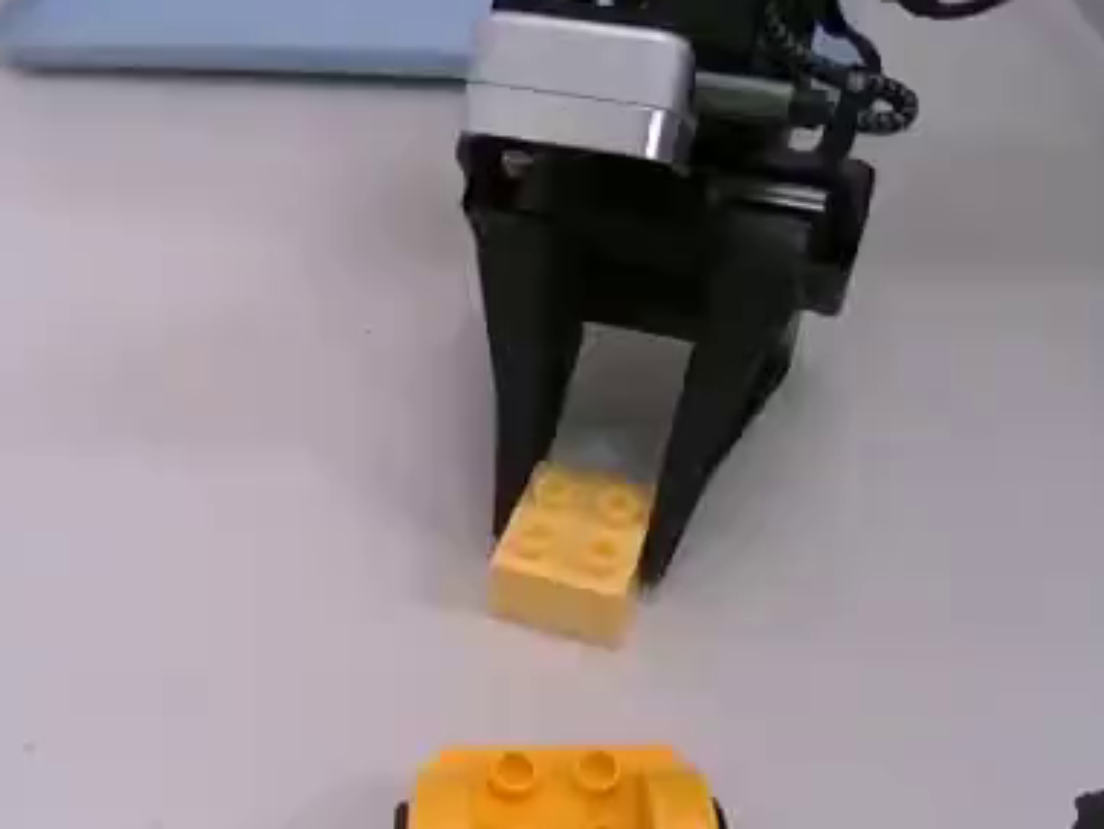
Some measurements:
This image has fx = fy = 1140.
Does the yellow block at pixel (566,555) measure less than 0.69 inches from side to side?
No
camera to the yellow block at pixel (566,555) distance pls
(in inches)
Roughly 10.5 inches from the viewpoint.
